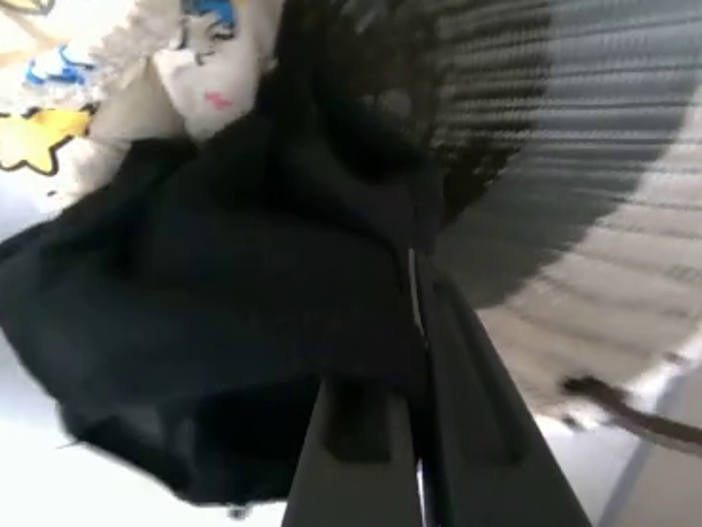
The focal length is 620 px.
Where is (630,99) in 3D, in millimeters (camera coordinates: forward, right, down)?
(536, 241, -141)

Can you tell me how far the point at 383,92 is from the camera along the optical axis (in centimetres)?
68.7

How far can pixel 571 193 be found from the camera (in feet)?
1.69

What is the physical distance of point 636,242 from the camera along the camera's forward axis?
0.42 m

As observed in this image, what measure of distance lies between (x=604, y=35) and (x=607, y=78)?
1.57 inches

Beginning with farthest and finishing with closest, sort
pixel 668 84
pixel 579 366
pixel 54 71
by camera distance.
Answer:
pixel 668 84 → pixel 579 366 → pixel 54 71

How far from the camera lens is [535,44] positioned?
2.022 ft

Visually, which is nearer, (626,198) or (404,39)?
(626,198)

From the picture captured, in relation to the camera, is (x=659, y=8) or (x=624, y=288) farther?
(x=659, y=8)

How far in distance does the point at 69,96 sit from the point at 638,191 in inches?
16.36

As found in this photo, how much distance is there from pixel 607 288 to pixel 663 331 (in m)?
0.06

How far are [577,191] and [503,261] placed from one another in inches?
3.69

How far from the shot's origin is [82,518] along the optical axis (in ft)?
2.12

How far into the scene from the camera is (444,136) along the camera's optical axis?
0.69m

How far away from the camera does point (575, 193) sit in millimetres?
511

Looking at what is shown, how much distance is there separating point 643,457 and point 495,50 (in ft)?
2.44

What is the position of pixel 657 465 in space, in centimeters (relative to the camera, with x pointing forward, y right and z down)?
(99.5, 50.4, 33.2)

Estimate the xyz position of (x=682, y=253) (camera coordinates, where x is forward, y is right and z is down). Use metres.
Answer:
(0.385, 0.207, -0.006)

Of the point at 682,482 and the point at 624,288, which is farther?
the point at 682,482

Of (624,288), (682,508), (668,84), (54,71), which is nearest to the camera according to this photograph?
(54,71)

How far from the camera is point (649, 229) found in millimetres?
423

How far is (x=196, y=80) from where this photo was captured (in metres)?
0.18

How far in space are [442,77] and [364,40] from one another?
0.09 m
